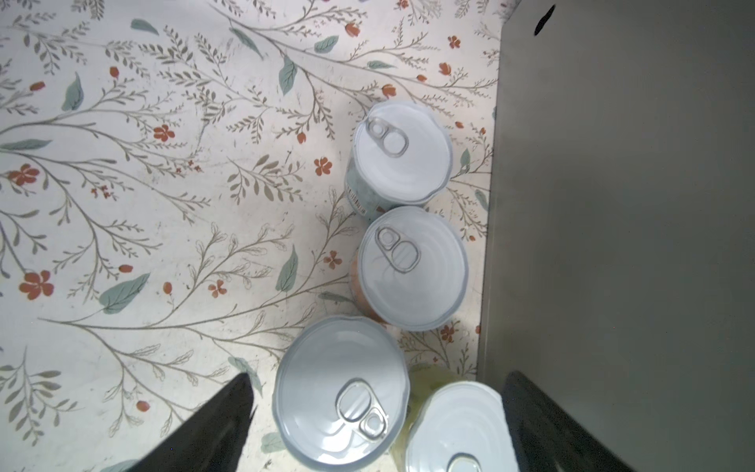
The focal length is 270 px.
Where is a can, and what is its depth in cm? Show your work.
Position in the image: (402, 151)
Opposite edges: (378, 103), (409, 204)
Span in pixels = √((409 - 378)² + (204 - 103)²) = 106 px
True span ≈ 7.2 cm
Distance = focal length · true span / span in pixels = 270 · 7.2 / 106 = 18.3 cm
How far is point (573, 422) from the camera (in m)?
0.070
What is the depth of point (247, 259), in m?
0.207
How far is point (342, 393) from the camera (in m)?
0.145
